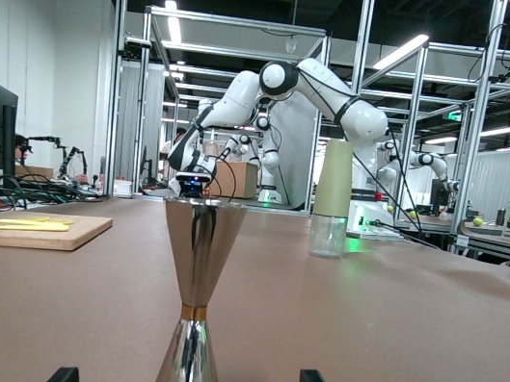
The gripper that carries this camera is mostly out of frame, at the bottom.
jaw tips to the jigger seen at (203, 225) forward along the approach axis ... 29 millimeters
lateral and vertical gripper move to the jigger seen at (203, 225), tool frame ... right: 5 millimeters and up: 65 millimeters
